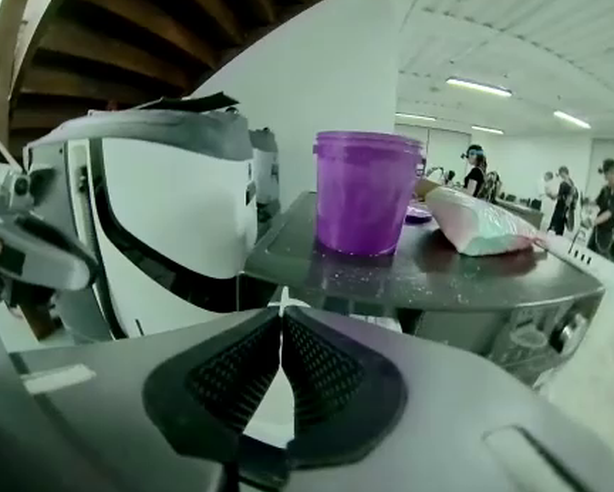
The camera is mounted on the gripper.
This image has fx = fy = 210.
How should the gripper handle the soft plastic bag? Grip gently and keep it upright
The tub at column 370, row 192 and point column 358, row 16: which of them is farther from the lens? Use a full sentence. Checking the tub at column 370, row 192 against point column 358, row 16, the farther from the camera turns out to be point column 358, row 16.
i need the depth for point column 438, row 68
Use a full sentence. The depth of point column 438, row 68 is 2.440 m.
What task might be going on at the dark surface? Possibly moving contents between bag and container
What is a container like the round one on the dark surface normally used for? Holding or storing things
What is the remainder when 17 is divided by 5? The remainder is 2, because 5 goes into 17 three times to make 15.
